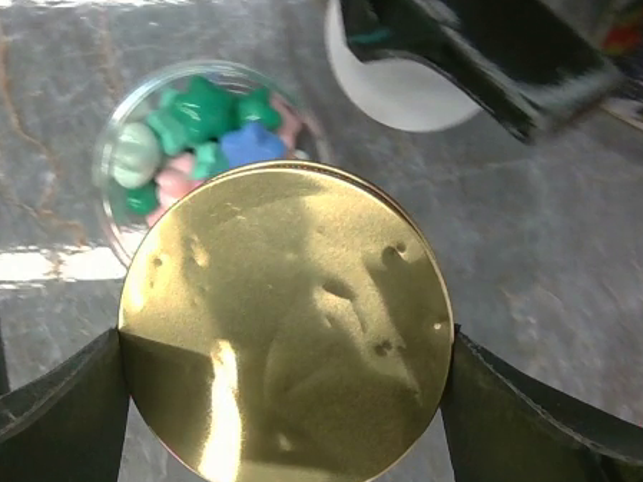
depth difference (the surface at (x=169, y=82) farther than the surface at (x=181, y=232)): 6.8 centimeters
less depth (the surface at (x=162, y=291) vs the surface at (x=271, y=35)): the surface at (x=162, y=291)
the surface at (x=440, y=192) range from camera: 25.6 centimeters
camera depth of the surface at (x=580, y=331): 27.6 centimeters
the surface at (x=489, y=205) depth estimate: 26.0 centimeters
